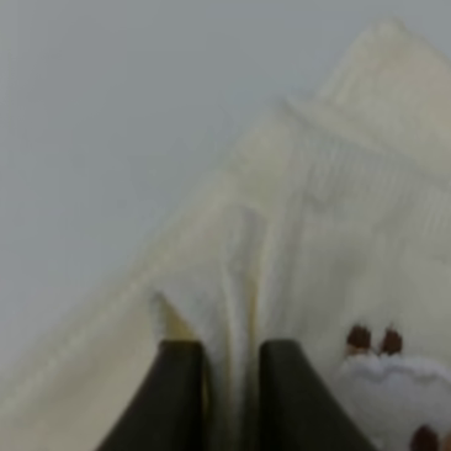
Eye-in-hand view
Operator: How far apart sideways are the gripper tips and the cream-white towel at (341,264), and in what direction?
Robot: Right by 28 mm
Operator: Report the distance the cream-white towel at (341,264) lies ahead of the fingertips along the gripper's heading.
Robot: 47 mm
